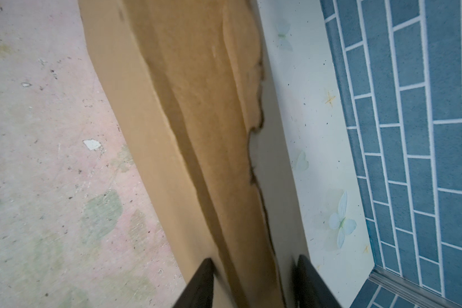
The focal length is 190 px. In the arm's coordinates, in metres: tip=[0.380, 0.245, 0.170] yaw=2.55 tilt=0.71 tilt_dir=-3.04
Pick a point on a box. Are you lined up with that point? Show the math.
Box: at (188, 98)
Spot straight below the gripper: (249, 266)
Error right in the picture ≈ -0.033 m
Error up in the picture ≈ 0.071 m
Picture right, in the arm's axes = (cos(yaw), sin(yaw)) = (cos(2.55), sin(2.55)) = (-0.830, 0.558)
Picture up, in the arm's axes = (-sin(yaw), cos(yaw)) = (-0.558, -0.830)
Move = error right * picture right + error up * picture up = -0.033 * (-0.830, 0.558) + 0.071 * (-0.558, -0.830) = (-0.012, -0.077) m
Target = tip + move = (0.380, 0.245) + (-0.012, -0.077) = (0.368, 0.168) m
Distance to move = sqrt((-0.012)^2 + (-0.077)^2) = 0.078 m
Lined up (within 0.02 m)? 0.078 >= 0.02, so no
